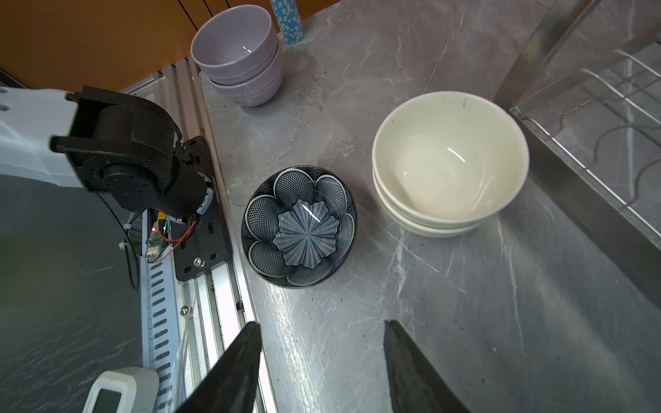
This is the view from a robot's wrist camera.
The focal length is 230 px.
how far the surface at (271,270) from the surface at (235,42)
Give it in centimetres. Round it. about 32 centimetres
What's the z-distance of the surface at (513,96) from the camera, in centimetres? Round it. about 21 centimetres
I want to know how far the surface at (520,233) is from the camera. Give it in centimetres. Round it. about 24 centimetres
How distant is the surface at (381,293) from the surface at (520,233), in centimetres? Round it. about 15 centimetres
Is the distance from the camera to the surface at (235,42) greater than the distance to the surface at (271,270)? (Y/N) Y
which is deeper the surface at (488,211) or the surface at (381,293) the surface at (381,293)
